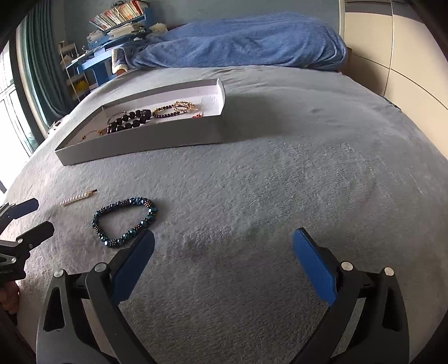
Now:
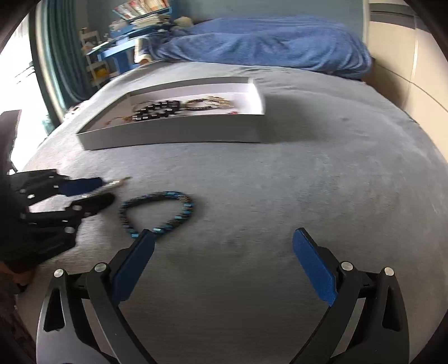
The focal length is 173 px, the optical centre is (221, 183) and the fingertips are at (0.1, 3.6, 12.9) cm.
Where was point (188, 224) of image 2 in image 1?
[152, 228]
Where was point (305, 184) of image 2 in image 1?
[268, 179]
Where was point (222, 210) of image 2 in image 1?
[183, 212]
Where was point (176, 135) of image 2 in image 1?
[145, 144]
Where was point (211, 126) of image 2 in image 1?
[177, 131]
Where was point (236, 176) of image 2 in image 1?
[198, 178]
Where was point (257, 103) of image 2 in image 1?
[220, 104]
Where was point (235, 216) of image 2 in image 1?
[195, 217]
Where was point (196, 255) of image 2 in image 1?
[160, 257]
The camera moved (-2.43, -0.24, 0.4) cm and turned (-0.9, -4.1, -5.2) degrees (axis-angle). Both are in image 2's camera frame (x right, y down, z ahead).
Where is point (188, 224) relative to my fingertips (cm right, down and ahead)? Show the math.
Match in image 1: (152, 228)
Lens distortion: too large to triangulate
Depth by eye ≈ 13.1 cm
Right of the camera = (x − centre x) × depth / focal length = (188 − 221) × 13.1 / 173 = -2.5 cm
Down from the camera = (y − centre y) × depth / focal length = (224 − 183) × 13.1 / 173 = 3.1 cm
Offset = (right, down, depth) − fingertips = (-2.5, 3.1, 13.1) − (0.1, 3.6, 12.9) = (-2.6, -0.5, 0.2) cm
Between the fingers? maybe
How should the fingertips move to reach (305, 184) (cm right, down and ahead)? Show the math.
Match in image 1: (268, 179)
Lens distortion: too large to triangulate
Depth by eye ≈ 15.2 cm
Right of the camera ≈ 8.0 cm
Down from the camera ≈ 0.1 cm
Offset = (right, down, depth) − fingertips = (8.0, 0.1, 15.2) − (0.1, 3.6, 12.9) = (7.9, -3.5, 2.3) cm
Between the fingers? no
